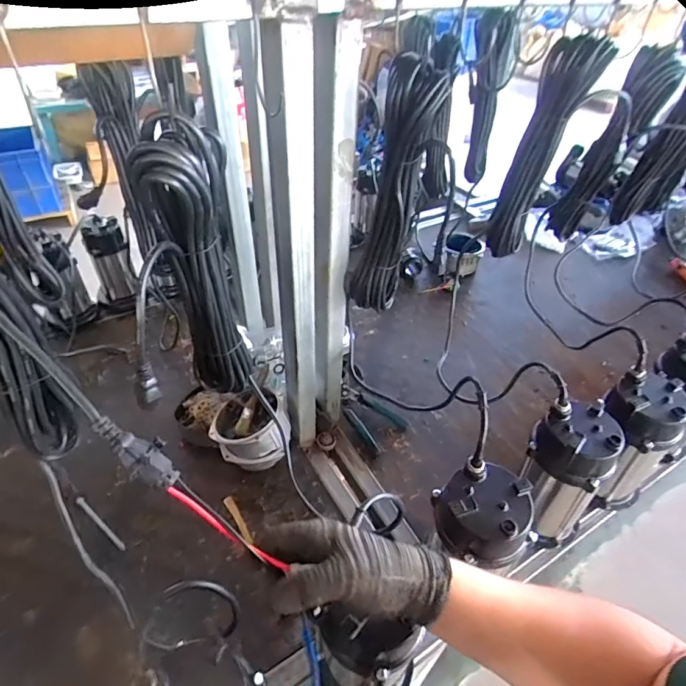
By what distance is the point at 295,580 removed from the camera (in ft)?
1.21

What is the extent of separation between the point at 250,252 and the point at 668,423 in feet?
2.51

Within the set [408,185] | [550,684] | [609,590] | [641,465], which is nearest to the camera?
[550,684]

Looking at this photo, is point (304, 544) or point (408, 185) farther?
point (408, 185)

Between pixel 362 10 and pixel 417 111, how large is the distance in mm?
117

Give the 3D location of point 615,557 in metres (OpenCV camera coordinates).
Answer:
(0.974, 0.769, 1.633)

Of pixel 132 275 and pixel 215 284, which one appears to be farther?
pixel 132 275

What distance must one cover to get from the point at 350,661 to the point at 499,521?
237 mm

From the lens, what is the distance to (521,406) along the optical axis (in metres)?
1.07

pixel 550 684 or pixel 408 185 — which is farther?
pixel 408 185

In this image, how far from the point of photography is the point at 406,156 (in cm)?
56.4

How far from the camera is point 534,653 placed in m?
0.40

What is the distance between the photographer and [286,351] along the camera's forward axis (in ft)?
2.58

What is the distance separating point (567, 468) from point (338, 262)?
0.46 metres

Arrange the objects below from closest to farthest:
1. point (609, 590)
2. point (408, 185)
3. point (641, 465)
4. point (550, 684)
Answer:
point (550, 684), point (408, 185), point (641, 465), point (609, 590)

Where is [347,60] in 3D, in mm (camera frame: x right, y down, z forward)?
(5, -319, 515)

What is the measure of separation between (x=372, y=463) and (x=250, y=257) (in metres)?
0.47

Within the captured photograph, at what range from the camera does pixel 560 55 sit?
63.4cm

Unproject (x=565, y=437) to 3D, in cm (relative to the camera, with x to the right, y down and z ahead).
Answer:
(32.9, 14.0, 67.3)

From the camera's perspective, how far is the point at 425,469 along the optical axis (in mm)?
921

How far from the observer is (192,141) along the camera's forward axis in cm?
42.2

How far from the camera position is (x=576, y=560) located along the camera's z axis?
5.276ft

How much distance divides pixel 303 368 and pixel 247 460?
8.25 inches
